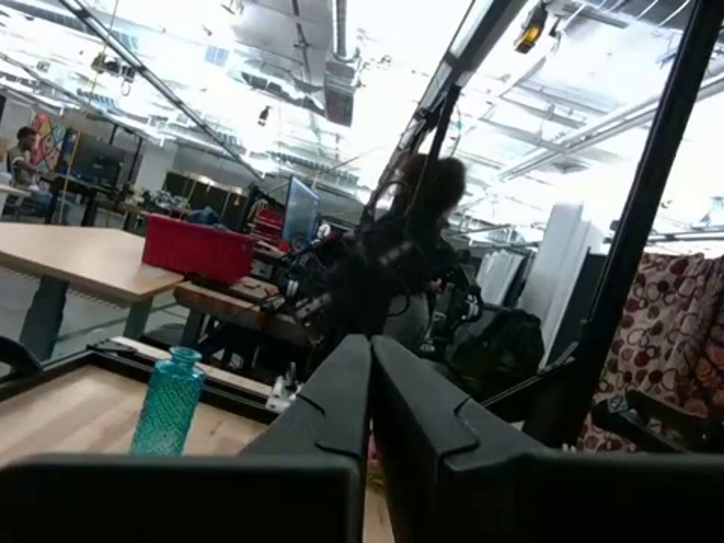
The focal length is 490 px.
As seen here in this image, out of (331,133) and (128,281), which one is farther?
(331,133)

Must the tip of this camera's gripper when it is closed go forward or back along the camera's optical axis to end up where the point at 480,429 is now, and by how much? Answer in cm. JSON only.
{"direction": "back", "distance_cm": 4.3}

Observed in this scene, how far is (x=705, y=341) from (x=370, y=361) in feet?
10.441

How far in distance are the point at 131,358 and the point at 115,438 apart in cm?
24.9

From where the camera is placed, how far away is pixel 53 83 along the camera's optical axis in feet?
15.986

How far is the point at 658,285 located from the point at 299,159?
3.676m

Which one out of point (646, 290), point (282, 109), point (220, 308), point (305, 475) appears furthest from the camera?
point (282, 109)

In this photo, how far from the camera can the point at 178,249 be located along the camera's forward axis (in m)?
1.989

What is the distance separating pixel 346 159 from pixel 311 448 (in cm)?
557.7

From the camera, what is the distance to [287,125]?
17.861 ft

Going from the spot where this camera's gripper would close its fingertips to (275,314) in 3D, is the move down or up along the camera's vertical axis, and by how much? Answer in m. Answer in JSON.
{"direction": "down", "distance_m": 0.141}

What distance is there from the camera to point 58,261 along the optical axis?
146.6 cm

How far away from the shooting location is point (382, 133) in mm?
5496

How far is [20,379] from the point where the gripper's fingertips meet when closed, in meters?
0.638

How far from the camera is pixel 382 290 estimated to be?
1.973 feet

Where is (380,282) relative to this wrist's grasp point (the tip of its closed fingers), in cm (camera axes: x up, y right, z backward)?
(0.6, 1.9, -48.9)

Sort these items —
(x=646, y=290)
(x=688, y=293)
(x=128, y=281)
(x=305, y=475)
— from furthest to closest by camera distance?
(x=646, y=290), (x=688, y=293), (x=128, y=281), (x=305, y=475)

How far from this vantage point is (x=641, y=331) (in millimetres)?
3390

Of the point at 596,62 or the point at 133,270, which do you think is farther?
the point at 596,62

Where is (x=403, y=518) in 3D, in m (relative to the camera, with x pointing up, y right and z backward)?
(-0.040, 0.007, -0.080)

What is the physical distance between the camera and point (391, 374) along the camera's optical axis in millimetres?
85

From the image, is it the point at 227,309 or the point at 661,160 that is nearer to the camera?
the point at 661,160

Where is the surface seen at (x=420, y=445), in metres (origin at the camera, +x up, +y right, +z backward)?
(-0.025, 0.008, -0.069)

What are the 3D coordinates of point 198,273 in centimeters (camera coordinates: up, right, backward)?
(-0.9, -68.3, -199.4)

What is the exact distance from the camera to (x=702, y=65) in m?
0.755

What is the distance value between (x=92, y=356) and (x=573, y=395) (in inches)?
29.01

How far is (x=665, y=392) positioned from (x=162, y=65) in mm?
5280
